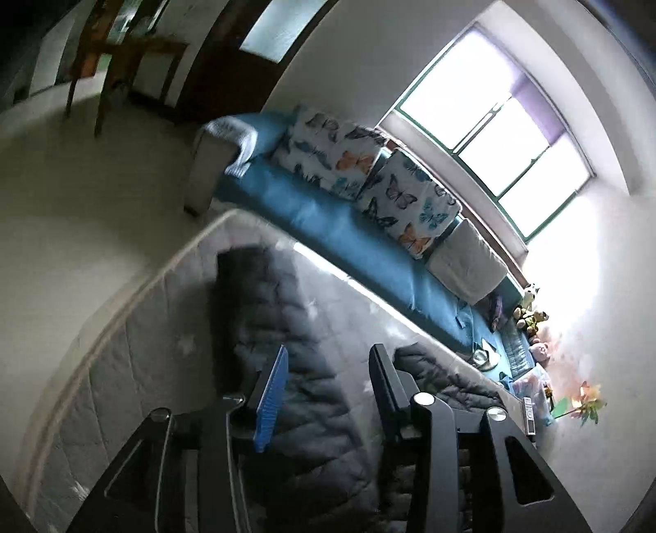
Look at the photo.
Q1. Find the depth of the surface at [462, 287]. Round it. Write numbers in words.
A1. One hundred ninety-nine centimetres.

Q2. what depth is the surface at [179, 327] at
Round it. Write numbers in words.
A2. Twenty-eight centimetres.

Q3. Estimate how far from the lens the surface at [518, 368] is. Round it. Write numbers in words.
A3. One hundred seventy centimetres.

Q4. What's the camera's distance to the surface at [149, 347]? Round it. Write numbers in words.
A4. Twenty-four centimetres.

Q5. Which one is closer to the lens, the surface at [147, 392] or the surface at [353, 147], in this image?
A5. The surface at [147, 392].

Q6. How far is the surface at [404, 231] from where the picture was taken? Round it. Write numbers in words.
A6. One hundred seventy-nine centimetres.

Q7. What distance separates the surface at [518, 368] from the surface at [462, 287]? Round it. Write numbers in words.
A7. Ninety-five centimetres.

